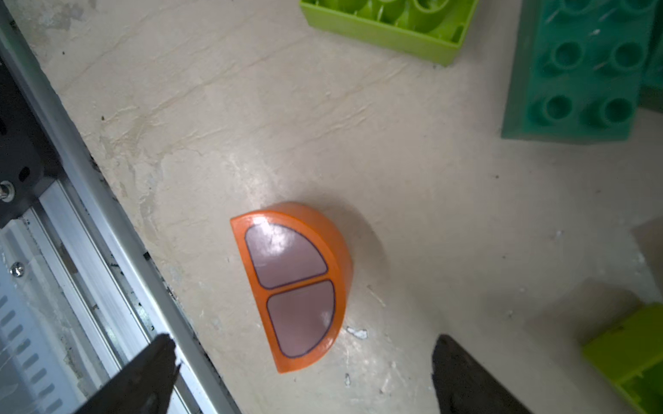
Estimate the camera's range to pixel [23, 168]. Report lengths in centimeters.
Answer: 16.0
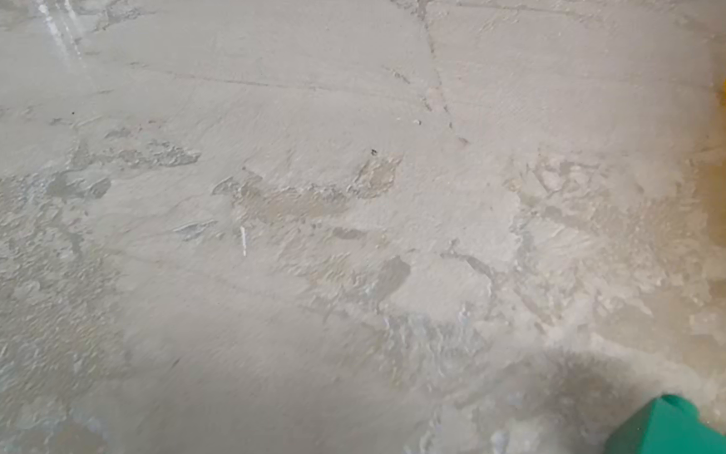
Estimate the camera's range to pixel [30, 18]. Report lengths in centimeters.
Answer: 27.4
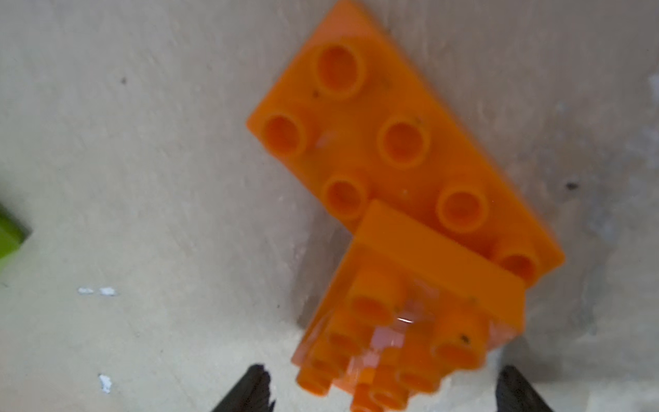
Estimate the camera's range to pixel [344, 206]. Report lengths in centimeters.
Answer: 7.1
